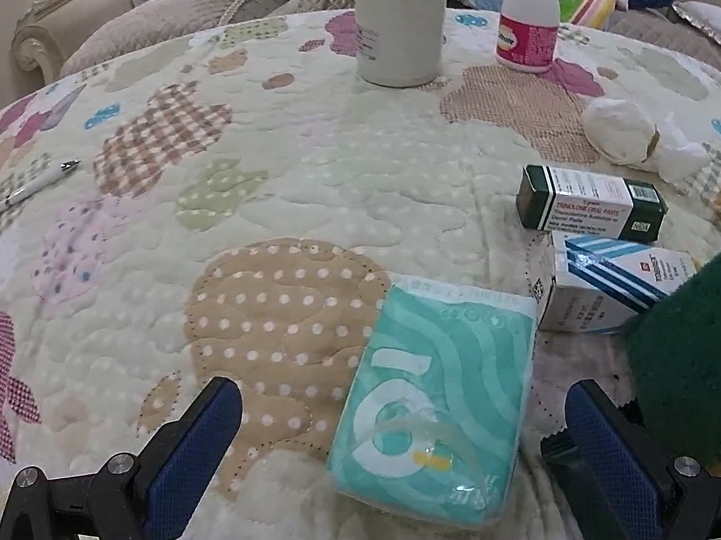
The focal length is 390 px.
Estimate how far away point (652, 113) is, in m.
0.26
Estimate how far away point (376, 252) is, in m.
0.17
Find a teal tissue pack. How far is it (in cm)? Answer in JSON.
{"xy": [428, 431], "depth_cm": 10.5}
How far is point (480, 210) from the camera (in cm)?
18.8
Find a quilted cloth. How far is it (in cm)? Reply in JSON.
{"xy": [242, 208], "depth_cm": 19.0}
